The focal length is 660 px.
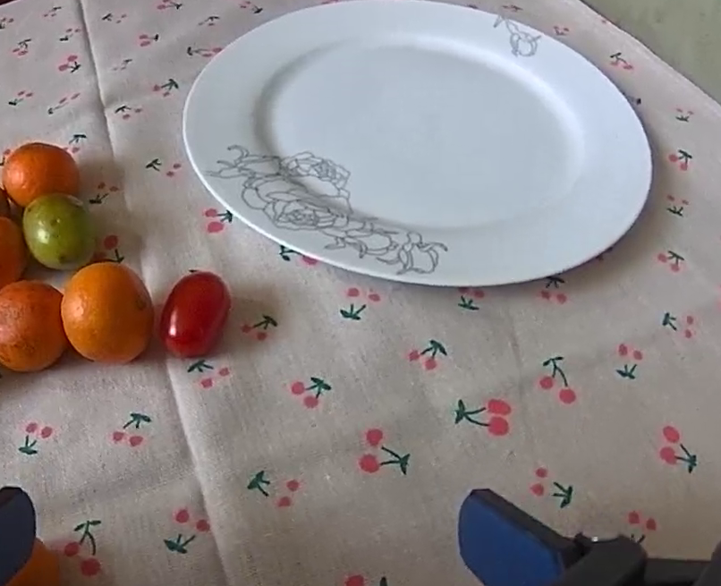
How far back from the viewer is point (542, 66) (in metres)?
0.31

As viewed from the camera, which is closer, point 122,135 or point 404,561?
point 404,561

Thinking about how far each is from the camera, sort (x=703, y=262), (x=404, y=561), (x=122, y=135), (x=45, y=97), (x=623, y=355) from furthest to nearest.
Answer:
(x=45, y=97)
(x=122, y=135)
(x=703, y=262)
(x=623, y=355)
(x=404, y=561)

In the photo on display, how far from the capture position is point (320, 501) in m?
0.18

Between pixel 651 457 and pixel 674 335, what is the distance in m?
0.05

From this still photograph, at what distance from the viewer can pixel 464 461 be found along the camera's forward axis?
0.19m

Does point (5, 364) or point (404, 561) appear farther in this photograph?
point (5, 364)

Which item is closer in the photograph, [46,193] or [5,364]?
[5,364]

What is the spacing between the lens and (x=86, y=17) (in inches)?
13.92

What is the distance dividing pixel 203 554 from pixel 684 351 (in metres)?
0.18

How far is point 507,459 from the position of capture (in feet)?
0.63

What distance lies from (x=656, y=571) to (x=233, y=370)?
152mm

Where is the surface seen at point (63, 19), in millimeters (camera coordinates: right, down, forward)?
(-174, -171, 354)

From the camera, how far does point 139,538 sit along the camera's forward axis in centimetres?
17.1

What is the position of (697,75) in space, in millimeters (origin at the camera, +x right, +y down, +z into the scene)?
(182, -116, 309)

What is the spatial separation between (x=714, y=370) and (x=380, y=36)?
227 millimetres

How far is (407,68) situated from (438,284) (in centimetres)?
14.6

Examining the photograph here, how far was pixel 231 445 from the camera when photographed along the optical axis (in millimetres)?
191

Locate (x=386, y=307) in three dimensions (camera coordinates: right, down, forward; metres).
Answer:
(0.009, 0.005, 0.225)

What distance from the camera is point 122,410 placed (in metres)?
0.20

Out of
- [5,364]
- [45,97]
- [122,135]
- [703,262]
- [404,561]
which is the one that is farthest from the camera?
[45,97]

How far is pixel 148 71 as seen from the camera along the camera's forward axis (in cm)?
30.9

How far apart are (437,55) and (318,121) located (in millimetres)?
84
